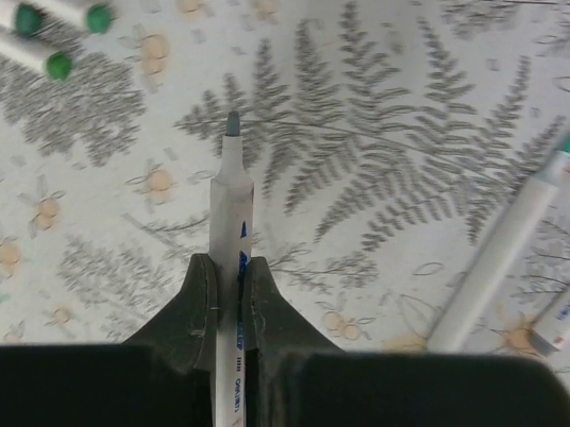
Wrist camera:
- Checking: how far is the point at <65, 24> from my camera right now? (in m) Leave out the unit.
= 0.198
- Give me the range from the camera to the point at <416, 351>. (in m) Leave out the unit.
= 0.223
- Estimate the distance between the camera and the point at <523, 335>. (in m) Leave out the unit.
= 0.218
